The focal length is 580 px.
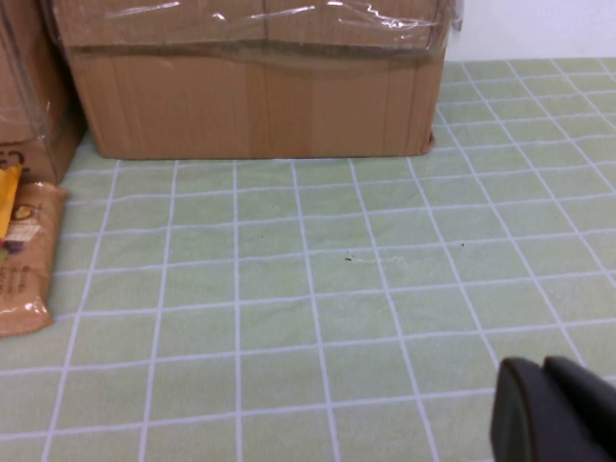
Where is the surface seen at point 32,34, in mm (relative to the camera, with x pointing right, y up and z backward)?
(-198, 152, -426)

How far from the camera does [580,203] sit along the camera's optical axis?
461mm

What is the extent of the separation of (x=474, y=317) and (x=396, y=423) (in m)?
0.095

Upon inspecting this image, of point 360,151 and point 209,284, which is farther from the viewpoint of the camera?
point 360,151

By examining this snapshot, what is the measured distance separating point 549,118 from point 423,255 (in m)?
0.247

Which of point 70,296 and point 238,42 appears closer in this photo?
point 70,296

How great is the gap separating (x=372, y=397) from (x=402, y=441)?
0.030 m

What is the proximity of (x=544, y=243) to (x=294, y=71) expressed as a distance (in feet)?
0.742

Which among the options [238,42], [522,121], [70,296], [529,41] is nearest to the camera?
[70,296]

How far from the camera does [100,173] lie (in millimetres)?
494

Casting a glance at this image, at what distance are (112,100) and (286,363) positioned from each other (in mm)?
265

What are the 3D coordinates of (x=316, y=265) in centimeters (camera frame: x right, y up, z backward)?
(0.7, -1.5, -40.6)

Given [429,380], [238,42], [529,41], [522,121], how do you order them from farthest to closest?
[529,41], [522,121], [238,42], [429,380]

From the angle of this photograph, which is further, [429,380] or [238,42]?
[238,42]

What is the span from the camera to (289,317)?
370 mm

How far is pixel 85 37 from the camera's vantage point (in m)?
0.426

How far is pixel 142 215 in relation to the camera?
0.451m

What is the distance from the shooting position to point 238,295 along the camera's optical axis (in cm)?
38.4

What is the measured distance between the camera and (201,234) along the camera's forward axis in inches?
17.06

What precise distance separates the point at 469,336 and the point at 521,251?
0.310ft

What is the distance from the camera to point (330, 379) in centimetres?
33.4

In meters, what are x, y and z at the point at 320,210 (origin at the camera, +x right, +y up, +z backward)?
(0.012, 0.027, -0.454)

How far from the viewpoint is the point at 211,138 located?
0.493 metres
